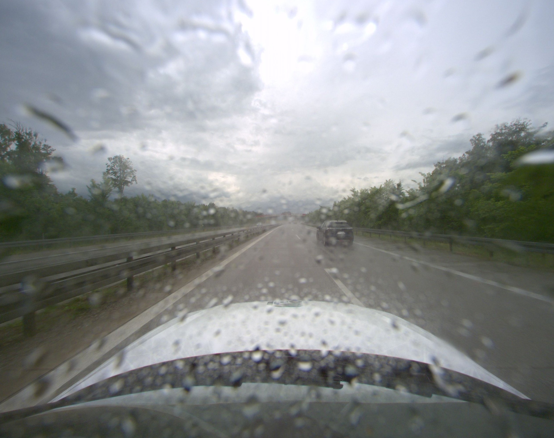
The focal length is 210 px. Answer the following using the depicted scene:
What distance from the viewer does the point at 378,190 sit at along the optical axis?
23493mm

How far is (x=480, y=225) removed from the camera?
38.7 ft

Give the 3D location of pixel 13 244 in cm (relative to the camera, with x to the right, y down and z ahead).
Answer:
(-1568, 148, 1309)

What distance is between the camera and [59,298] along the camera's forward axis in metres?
3.25

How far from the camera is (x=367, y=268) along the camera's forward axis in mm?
6471

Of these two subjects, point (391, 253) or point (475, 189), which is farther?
point (475, 189)

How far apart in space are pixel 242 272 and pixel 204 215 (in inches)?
1901

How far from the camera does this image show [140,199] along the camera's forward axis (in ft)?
96.6

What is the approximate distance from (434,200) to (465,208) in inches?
74.3

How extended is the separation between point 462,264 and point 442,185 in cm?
1065

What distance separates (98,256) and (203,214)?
162ft

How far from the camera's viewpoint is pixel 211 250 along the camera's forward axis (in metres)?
12.5

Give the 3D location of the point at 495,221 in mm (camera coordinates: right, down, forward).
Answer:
(12054, 167, 11524)

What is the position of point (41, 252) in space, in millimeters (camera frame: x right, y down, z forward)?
(-14985, 2108, 13952)

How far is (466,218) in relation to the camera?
13934mm

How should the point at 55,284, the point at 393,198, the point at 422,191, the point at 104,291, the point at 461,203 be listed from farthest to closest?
1. the point at 393,198
2. the point at 422,191
3. the point at 461,203
4. the point at 104,291
5. the point at 55,284

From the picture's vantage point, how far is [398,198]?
21.7 metres

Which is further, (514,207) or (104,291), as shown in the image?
(514,207)

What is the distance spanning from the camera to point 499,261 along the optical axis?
7531mm

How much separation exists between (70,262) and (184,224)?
3870 centimetres

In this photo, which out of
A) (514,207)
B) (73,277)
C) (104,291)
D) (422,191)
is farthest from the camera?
(422,191)

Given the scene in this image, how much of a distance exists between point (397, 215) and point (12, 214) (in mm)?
31140

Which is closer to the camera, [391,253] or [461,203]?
[391,253]
